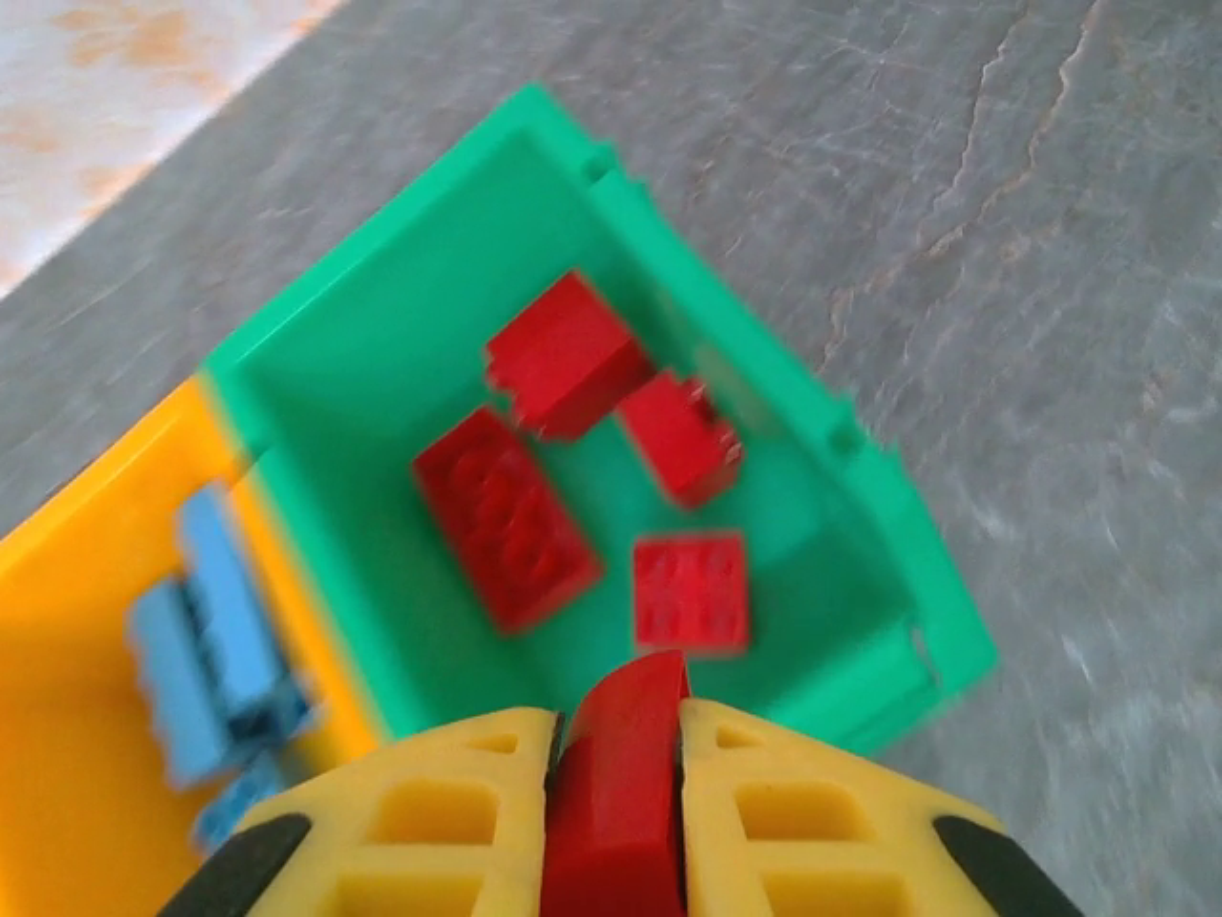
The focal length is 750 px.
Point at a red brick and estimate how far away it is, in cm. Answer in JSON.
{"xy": [615, 803], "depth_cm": 6.6}
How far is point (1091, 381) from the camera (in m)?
0.212
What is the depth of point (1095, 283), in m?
0.217
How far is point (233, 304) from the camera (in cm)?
31.1
